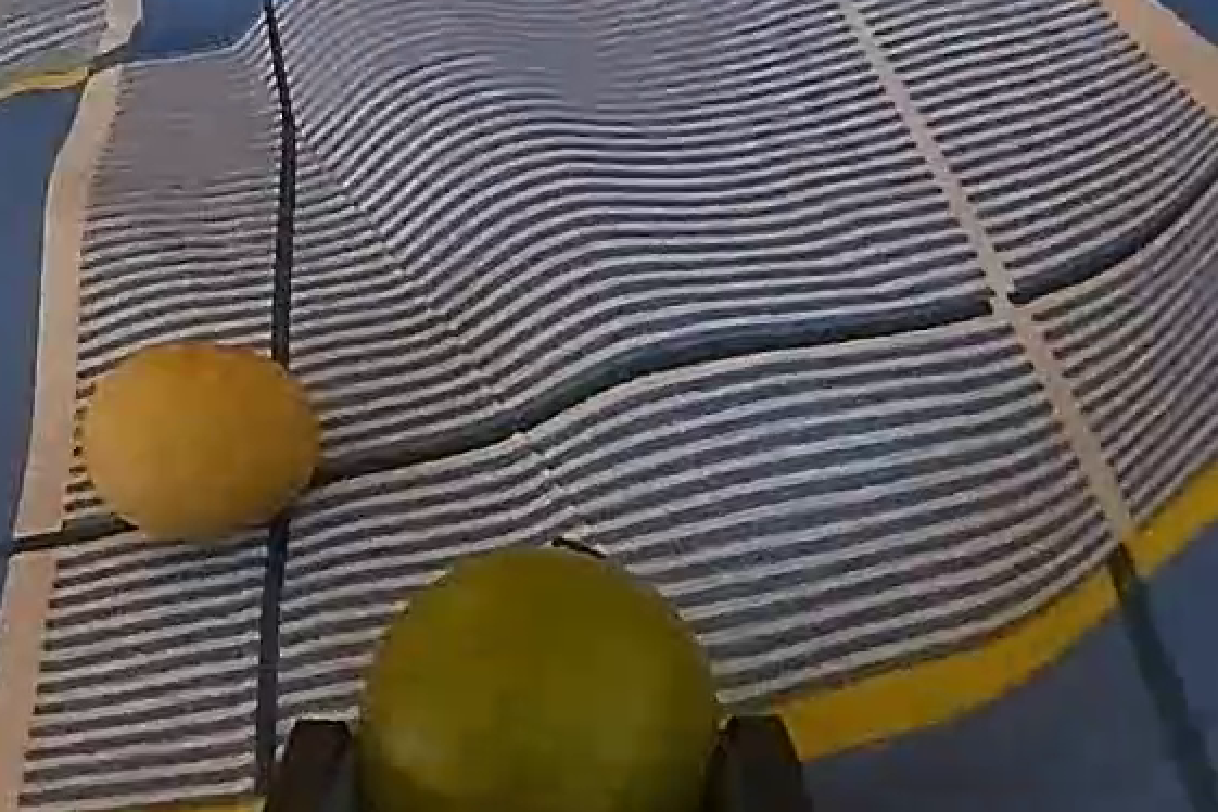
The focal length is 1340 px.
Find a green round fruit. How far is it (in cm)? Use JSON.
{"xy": [543, 724], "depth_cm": 10.7}
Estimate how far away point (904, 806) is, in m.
0.115
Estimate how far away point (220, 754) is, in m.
0.143
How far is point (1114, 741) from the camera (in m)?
0.108
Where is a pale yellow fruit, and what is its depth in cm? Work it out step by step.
Location: (200, 435)
Edge pixels: (199, 341), (199, 543)
Apparent size = 543 - 341 = 202 px
Actual size ≈ 2.4 cm
Depth = focal length * actual size / apparent size = 1340 * 2.4 / 202 = 15.9 cm
